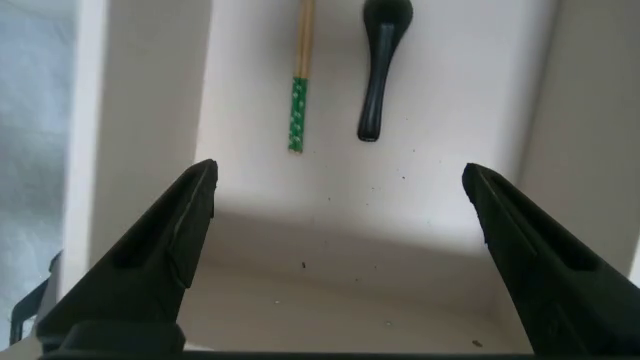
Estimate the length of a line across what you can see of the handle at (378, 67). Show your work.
Real size ≈ 10.9 cm
Endpoints: (367, 141), (386, 23)
Apparent size = √((386 − 367)² + (141 − 23)²) = 120 px
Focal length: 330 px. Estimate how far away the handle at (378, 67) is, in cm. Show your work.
Depth = focal length × real size ÷ apparent size = 330 × 10.9 ÷ 120 = 30.0 cm
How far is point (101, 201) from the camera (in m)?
0.216
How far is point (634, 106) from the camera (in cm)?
19.7
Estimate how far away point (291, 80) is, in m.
0.327
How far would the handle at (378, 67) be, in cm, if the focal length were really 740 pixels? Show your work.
Depth = focal length × real size ÷ apparent size = 740 × 10.9 ÷ 120 = 67.2 cm
